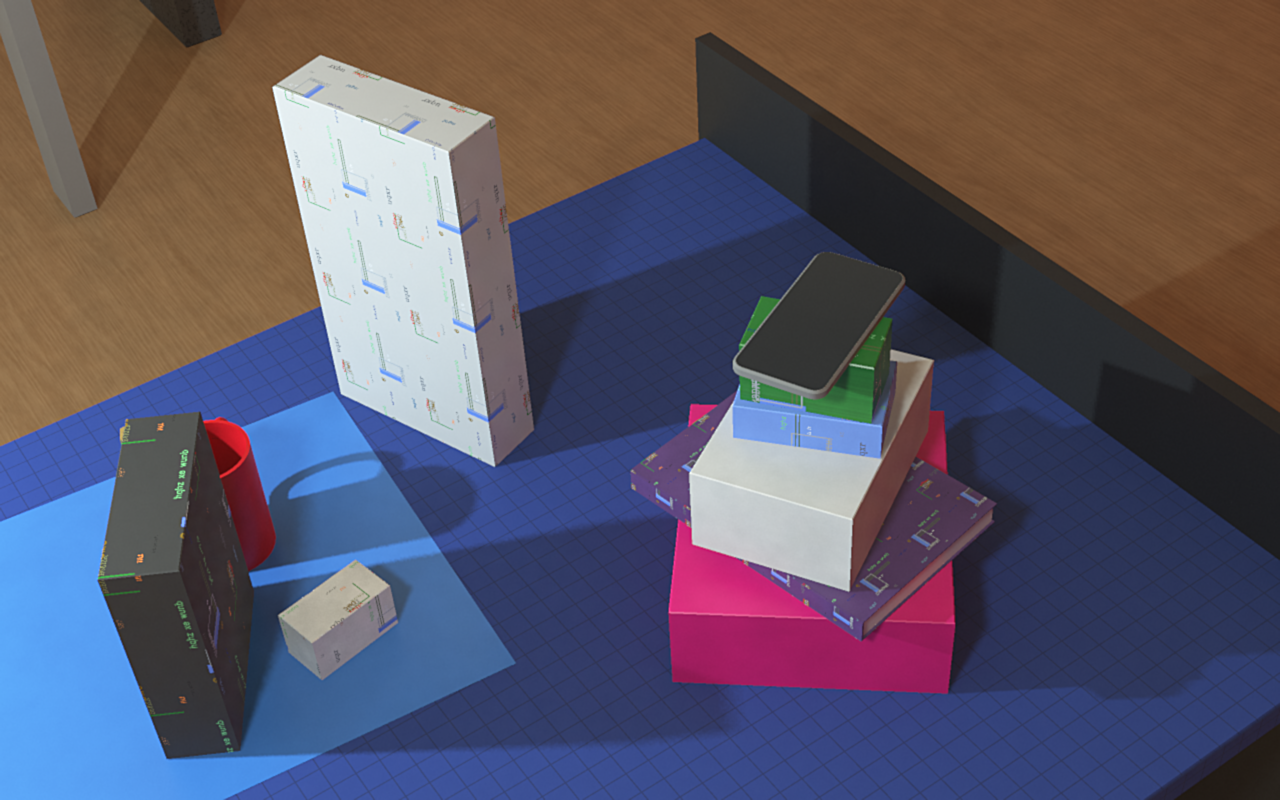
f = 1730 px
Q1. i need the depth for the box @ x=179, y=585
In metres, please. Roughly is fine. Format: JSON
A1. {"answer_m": 1.2}

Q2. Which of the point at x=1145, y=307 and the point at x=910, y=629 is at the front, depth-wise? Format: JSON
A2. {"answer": "point at x=910, y=629"}

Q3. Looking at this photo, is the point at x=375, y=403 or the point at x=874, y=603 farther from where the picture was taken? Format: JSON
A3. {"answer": "point at x=375, y=403"}

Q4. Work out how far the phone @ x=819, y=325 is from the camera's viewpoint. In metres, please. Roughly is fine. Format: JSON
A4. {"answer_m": 1.2}

